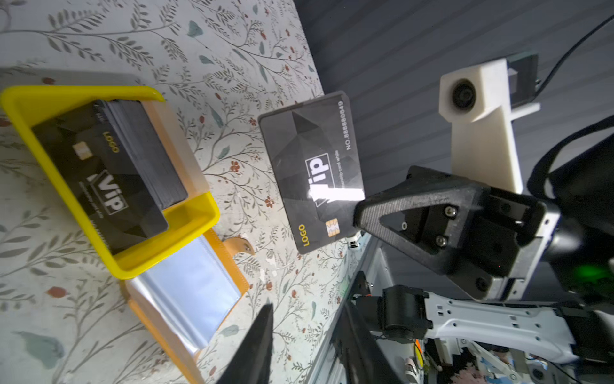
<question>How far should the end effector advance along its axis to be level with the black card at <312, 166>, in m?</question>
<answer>0.064 m.</answer>
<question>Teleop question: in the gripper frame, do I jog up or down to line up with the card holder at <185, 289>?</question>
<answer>Down.</answer>
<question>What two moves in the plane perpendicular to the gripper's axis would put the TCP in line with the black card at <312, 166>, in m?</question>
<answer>Right 0.005 m, then up 0.041 m.</answer>
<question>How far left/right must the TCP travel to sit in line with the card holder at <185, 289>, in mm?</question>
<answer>Left 118 mm.</answer>
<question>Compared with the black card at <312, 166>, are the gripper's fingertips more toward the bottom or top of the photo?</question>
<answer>Bottom.</answer>
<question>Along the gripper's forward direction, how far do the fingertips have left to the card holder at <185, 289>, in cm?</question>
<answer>9.0 cm.</answer>
